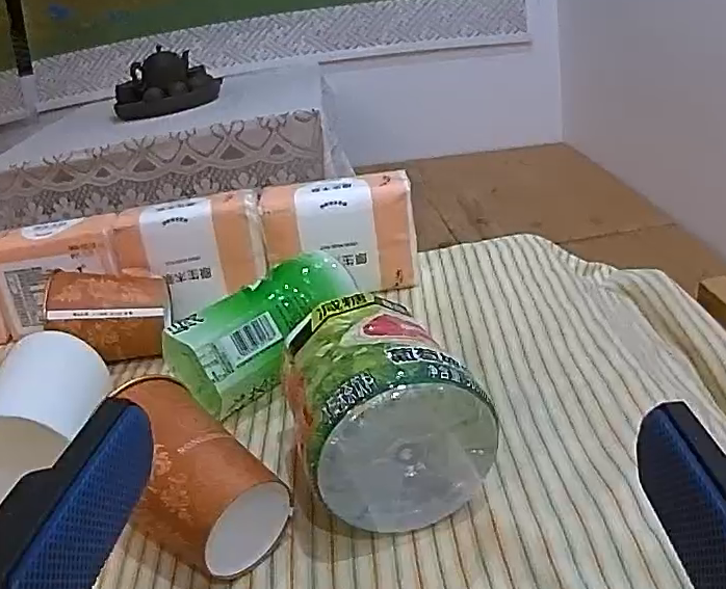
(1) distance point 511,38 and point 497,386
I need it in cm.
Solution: 161.2 centimetres
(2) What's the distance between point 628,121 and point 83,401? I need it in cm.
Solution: 144.2 centimetres
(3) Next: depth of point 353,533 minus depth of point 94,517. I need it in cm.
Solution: 19.9 centimetres
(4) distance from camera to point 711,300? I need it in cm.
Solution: 46.9 centimetres
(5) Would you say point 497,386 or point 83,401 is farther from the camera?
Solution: point 497,386
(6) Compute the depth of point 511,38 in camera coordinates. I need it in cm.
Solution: 173.1 centimetres
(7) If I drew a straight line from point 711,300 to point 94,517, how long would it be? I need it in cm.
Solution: 50.0 centimetres
